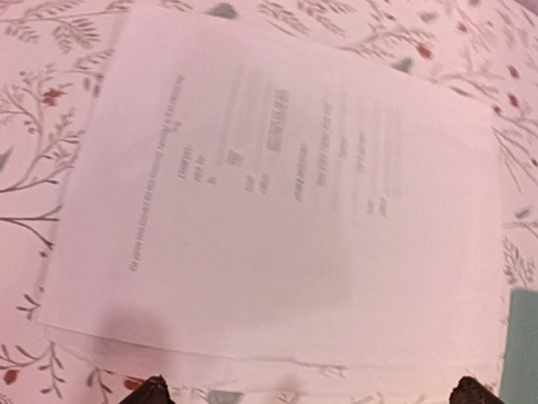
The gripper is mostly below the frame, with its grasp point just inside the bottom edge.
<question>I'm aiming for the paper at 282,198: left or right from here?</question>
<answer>left</answer>
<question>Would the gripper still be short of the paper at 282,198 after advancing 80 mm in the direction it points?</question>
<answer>yes</answer>
